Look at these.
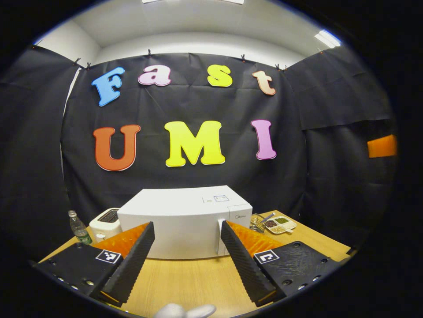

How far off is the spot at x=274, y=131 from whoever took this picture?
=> The depth is 96.9 cm.
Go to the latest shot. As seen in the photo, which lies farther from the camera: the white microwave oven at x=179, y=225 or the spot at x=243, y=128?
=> The spot at x=243, y=128 sits farther back.
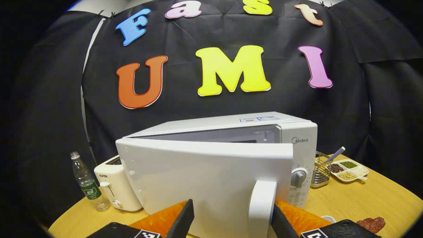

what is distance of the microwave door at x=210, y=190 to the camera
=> About 15.3 cm from the camera.
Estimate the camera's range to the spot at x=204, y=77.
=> About 73.3 cm from the camera.
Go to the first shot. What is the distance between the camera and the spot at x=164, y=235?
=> Estimated at 35.0 cm.
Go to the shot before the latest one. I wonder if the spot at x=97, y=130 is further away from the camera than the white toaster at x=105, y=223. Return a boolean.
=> True
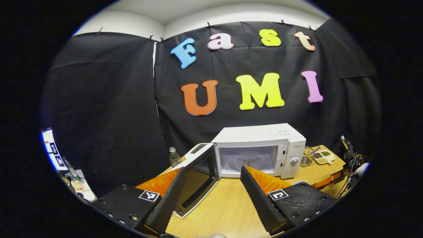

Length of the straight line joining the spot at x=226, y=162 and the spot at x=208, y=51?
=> Close to 103.1 cm.
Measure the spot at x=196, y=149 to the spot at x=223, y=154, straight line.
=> Somewhere around 16.9 cm.
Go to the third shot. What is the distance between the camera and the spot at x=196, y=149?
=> Looks like 65.0 cm.
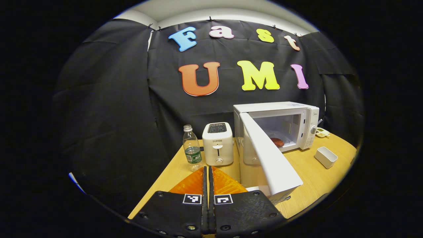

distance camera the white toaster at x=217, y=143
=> I'd say 40.1 cm.
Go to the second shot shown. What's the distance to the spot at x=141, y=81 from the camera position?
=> Estimated at 73.9 cm.
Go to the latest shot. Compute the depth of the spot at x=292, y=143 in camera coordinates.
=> Close to 41.7 cm.
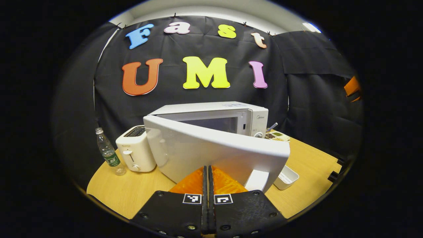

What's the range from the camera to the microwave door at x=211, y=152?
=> Close to 13.8 cm.
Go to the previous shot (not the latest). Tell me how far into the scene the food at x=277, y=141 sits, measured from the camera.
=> It's roughly 43.0 cm from the lens.
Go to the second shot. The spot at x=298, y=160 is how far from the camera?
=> 23.2 cm, roughly.
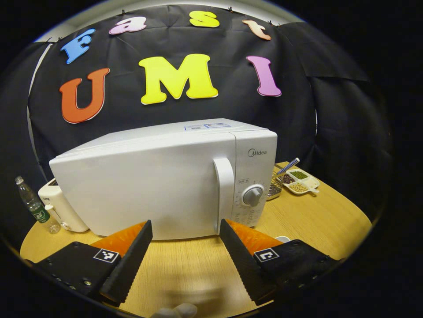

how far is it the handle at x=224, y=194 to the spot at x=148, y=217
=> My estimate is 15.1 cm.
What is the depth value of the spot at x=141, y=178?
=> Close to 18.4 cm.
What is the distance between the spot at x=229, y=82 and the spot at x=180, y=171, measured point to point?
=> Best guess: 63.2 cm.
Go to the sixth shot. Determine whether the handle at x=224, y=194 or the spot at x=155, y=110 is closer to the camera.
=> The handle at x=224, y=194, it seems.
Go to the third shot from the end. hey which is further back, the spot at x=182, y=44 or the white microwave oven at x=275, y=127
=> My answer is the spot at x=182, y=44.
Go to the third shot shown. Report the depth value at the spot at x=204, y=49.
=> Somewhere near 88.4 cm.
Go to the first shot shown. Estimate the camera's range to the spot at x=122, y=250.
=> Looks like 7.0 cm.
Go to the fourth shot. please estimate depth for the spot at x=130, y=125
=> Maybe 58.3 cm.
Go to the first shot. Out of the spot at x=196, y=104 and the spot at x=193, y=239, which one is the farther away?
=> I'd go with the spot at x=196, y=104.
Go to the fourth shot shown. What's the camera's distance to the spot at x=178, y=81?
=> Its depth is about 75.5 cm.
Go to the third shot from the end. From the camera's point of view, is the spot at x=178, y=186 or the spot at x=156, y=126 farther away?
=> It's the spot at x=156, y=126.
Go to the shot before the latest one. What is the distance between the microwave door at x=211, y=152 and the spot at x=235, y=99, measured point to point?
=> Just about 75.6 cm.
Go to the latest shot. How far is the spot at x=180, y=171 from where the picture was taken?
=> 19.2 cm, roughly.
